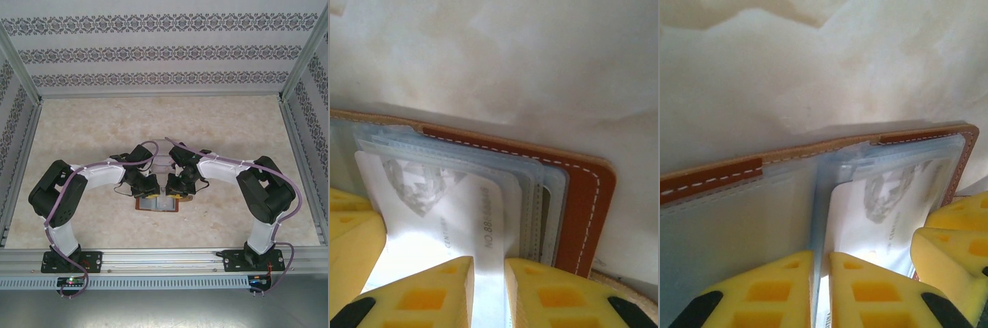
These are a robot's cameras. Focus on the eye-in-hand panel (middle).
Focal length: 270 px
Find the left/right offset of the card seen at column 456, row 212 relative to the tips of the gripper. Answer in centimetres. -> Left: 1.2 centimetres
